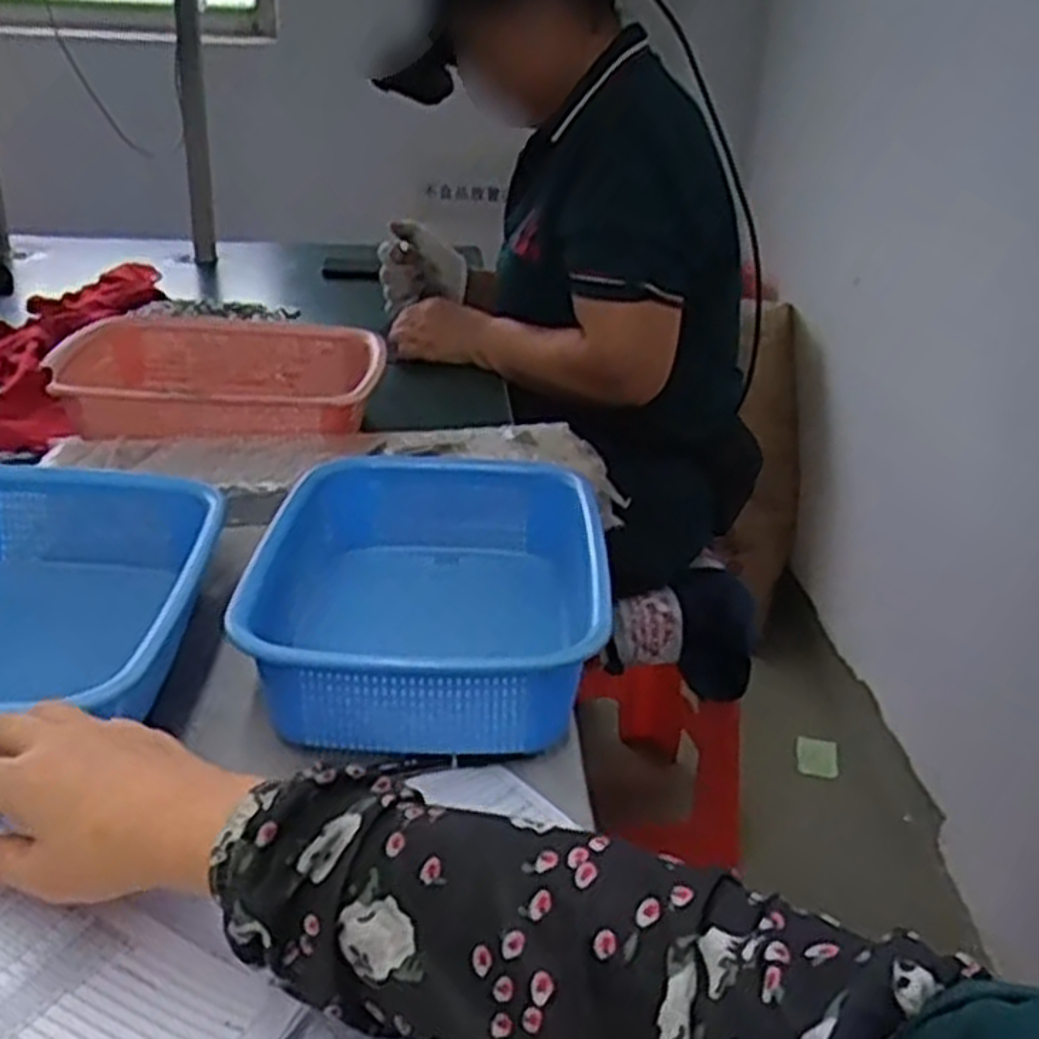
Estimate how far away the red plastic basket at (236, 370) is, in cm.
98.7
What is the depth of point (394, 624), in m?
0.621
